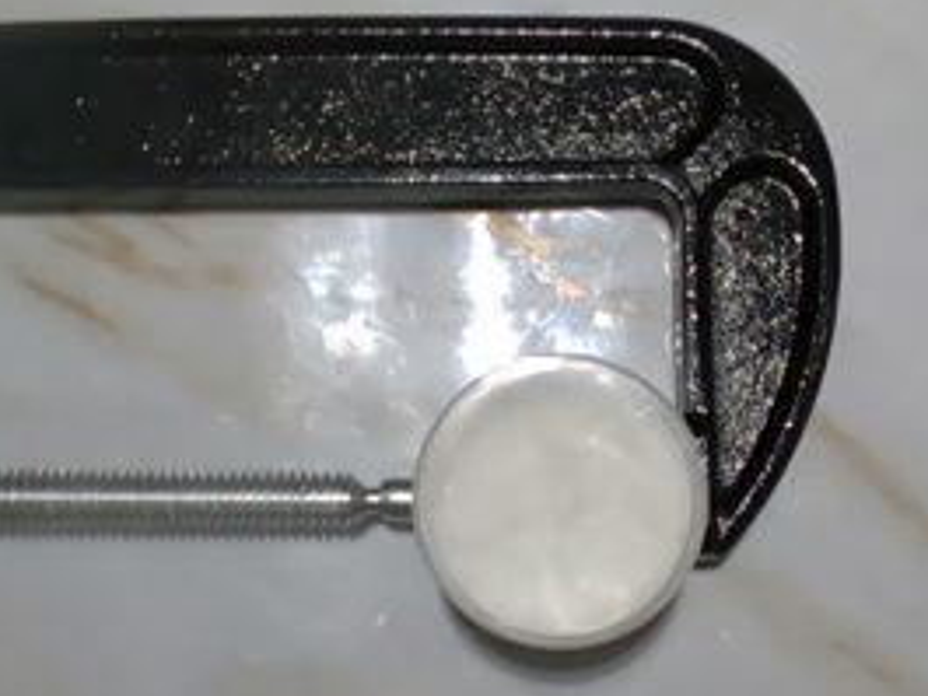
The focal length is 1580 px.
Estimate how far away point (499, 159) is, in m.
0.411
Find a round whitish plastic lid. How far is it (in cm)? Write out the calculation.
Location: (565, 473)
Endpoints: (560, 358), (560, 648)
Size in pixels = 648 - 358 = 290 px
Physical size ≈ 6.4 cm
Depth = focal length · physical size / size in pixels = 1580 · 6.4 / 290 = 34.9 cm
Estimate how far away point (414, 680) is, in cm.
42.6
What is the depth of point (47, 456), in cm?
42.4
